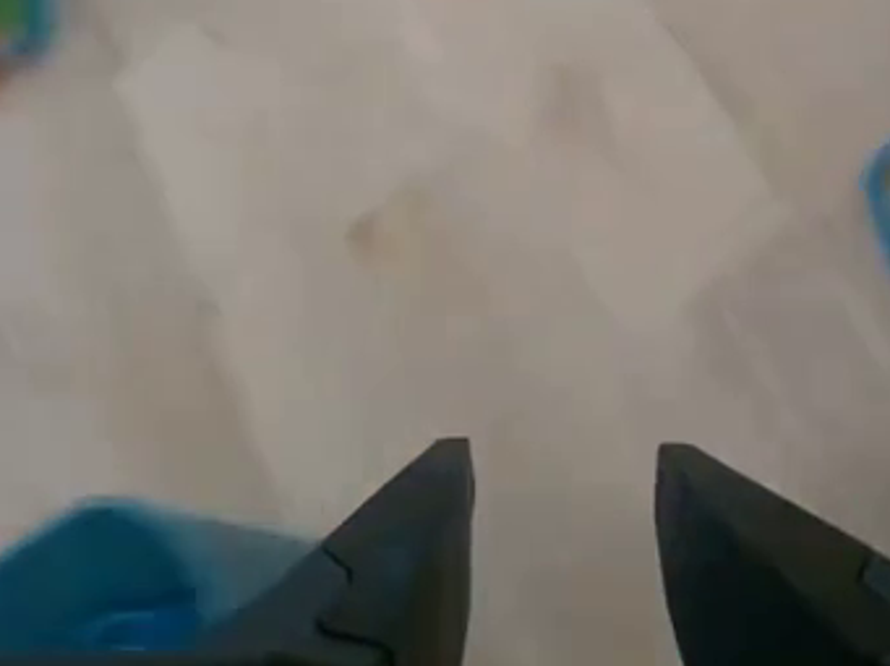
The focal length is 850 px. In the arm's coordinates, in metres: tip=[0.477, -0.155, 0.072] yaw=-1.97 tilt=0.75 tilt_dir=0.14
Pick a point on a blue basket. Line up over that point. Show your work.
Blue basket: at (137, 573)
Going straight down, the gripper lands at: (695, 505)
Error right in the image ≈ -0.115 m
Error up in the image ≈ -0.015 m
Image right, in the arm's axes = (cos(yaw), sin(yaw)) = (cos(-1.97), sin(-1.97)) = (-0.389, -0.921)
Image up, in the arm's axes = (-sin(yaw), cos(yaw)) = (0.921, -0.389)
Move = error right × image right + error up × image up = -0.115 × (-0.389, -0.921) + (-0.015) × (0.921, -0.389) = (0.031, 0.112) m
Target = tip + move = (0.477, -0.155) + (0.031, 0.112) = (0.508, -0.043) m
Length of the move = √(0.031² + 0.112²) = 0.116 m
Lined up to begin with (within 0.02 m)? 0.116 ≥ 0.02, so no
